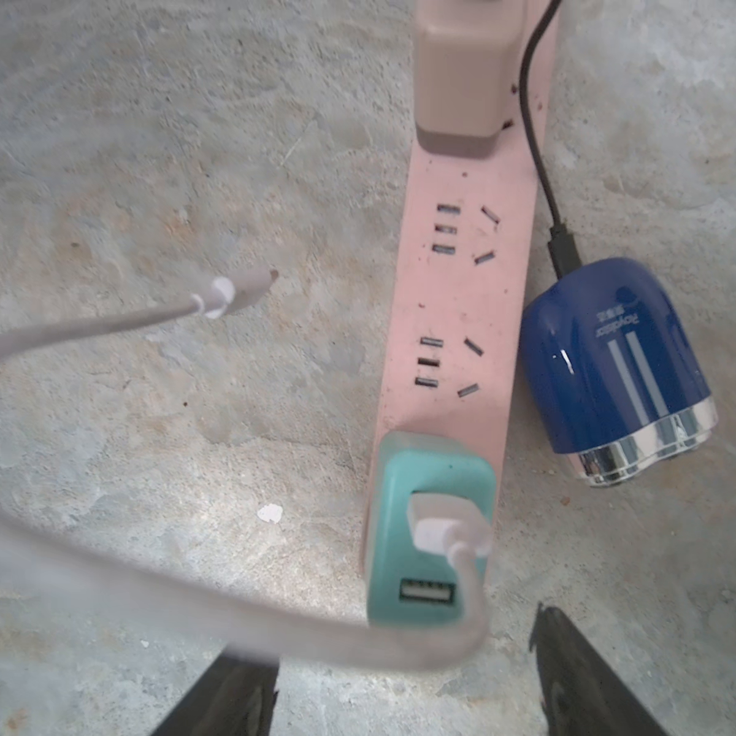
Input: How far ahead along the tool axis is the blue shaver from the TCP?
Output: approx. 6.3 cm
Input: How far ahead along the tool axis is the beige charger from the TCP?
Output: approx. 8.0 cm
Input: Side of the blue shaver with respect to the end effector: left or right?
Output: right
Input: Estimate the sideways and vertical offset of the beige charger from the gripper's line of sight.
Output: right by 1.6 cm, then up by 11.1 cm
